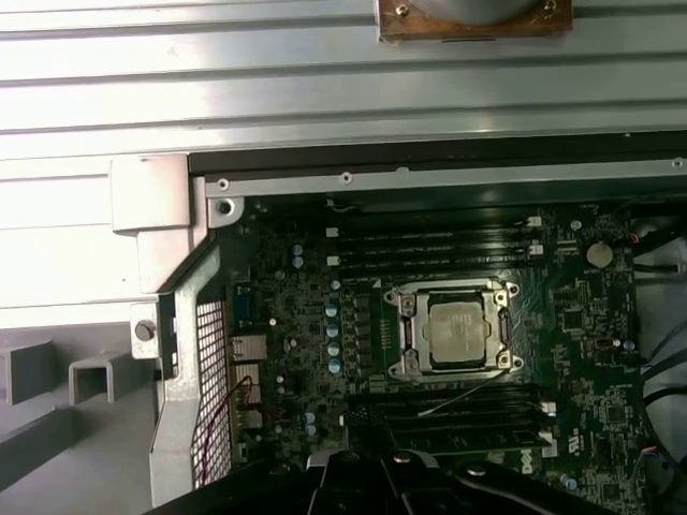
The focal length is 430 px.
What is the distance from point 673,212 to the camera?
34.1 centimetres

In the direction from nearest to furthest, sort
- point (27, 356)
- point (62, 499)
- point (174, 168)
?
1. point (174, 168)
2. point (27, 356)
3. point (62, 499)

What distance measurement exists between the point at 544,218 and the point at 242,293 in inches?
9.29

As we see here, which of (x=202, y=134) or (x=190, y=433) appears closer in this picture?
(x=190, y=433)

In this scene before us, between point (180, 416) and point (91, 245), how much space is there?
0.736ft

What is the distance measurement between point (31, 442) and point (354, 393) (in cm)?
22.4

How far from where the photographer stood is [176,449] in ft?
0.552

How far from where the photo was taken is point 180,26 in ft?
1.128

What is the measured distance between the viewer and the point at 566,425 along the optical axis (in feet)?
1.054

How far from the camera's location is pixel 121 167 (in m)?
0.170

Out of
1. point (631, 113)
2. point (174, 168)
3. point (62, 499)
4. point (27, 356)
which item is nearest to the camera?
point (174, 168)

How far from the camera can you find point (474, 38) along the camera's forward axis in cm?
34.6

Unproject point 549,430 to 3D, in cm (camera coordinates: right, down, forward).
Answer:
(15.3, 12.4, 31.1)

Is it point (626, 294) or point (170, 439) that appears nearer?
point (170, 439)

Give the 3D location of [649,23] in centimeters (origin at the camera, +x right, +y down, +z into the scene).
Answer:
(25.7, -19.9, 35.1)

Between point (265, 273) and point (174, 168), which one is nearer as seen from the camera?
point (174, 168)

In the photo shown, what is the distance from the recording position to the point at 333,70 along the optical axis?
1.135 feet

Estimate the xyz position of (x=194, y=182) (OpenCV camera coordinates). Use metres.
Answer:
(-0.059, -0.032, 0.171)

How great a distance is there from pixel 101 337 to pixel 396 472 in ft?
0.998

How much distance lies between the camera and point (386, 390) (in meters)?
0.319

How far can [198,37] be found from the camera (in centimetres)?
34.4

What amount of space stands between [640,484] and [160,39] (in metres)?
0.515

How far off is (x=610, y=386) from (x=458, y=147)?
0.856 ft
